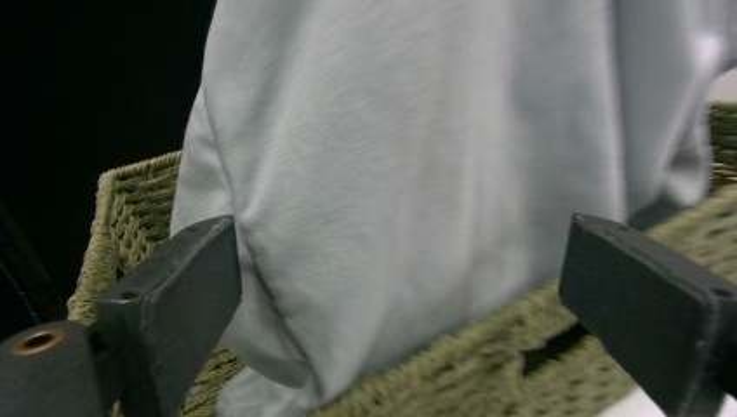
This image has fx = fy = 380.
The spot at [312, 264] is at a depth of 11.1 cm.
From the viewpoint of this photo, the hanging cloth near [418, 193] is 11.5 cm away.
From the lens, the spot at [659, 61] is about 13.0 cm away.
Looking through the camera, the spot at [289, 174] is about 10.9 cm away.
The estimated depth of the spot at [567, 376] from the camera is 15.5 cm.
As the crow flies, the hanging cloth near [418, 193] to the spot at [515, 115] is 4.5 cm.
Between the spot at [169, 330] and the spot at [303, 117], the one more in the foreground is the spot at [169, 330].
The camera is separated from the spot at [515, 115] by 12.6 cm.
